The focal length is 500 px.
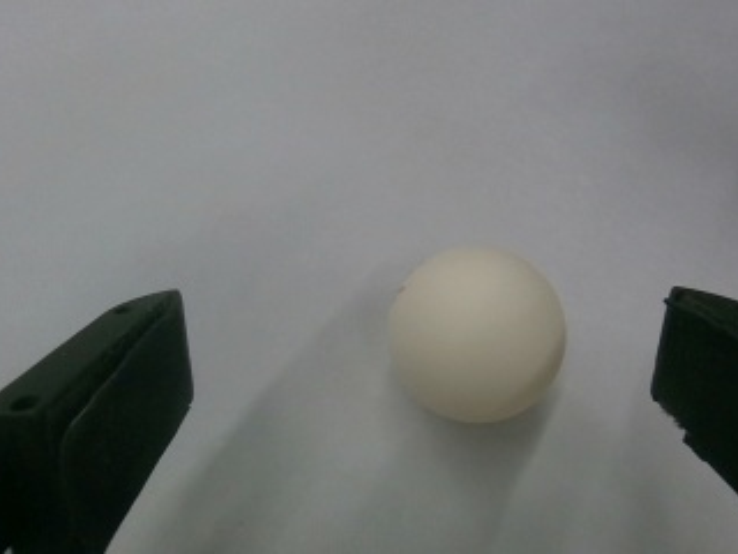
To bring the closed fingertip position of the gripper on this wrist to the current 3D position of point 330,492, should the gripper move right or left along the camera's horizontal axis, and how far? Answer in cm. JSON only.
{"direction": "left", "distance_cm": 1.9}

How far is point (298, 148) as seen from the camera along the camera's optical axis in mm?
187

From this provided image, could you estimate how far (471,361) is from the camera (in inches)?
3.96

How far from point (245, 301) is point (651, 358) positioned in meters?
0.117

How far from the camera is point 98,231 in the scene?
0.505 feet

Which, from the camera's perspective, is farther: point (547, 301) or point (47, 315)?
point (47, 315)

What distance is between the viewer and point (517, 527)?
0.362 feet

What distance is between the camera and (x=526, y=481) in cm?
11.7

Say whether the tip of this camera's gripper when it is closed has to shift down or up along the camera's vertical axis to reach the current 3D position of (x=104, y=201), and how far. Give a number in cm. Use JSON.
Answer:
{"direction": "up", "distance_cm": 3.2}

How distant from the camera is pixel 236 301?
0.142 metres

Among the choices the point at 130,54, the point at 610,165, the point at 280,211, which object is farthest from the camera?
the point at 130,54

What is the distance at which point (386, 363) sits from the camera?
134 millimetres

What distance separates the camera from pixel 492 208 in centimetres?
17.5

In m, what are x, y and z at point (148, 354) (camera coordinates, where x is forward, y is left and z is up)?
(0.075, 0.033, -0.012)

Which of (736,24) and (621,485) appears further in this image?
(736,24)

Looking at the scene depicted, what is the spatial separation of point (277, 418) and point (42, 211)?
0.343 feet

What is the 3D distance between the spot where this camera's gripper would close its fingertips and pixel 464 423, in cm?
3.4

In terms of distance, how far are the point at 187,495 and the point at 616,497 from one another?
9.8cm

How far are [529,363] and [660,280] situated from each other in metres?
0.087

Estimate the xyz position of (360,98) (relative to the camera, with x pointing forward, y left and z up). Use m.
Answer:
(0.211, 0.003, 0.075)

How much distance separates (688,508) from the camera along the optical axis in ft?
0.381

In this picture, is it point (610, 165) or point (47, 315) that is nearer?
point (47, 315)

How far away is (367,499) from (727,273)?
0.464 feet

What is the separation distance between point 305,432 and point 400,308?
3.9 cm

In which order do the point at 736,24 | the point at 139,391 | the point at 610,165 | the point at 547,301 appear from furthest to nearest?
the point at 736,24 → the point at 610,165 → the point at 547,301 → the point at 139,391

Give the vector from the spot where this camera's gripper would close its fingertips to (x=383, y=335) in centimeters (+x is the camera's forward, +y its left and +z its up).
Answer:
(2.5, 0.6, -0.9)

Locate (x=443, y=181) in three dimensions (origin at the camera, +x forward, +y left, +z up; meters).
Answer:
(0.182, -0.027, 0.035)
